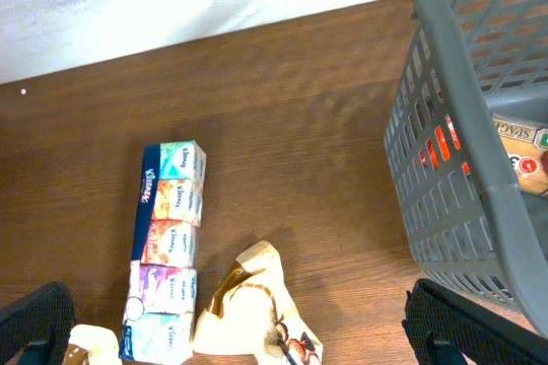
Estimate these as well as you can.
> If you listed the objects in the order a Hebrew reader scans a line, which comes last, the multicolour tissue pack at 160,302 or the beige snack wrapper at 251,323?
the multicolour tissue pack
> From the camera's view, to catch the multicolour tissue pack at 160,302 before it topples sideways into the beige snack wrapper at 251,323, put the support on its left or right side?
right
